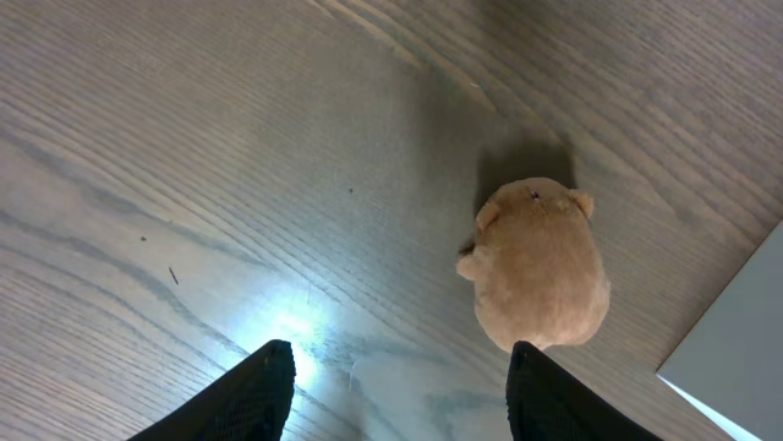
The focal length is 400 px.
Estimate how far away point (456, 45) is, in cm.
29.3
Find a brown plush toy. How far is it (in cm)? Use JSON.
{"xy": [531, 265], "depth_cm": 22.0}
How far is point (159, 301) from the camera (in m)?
0.294
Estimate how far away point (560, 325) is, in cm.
22.1
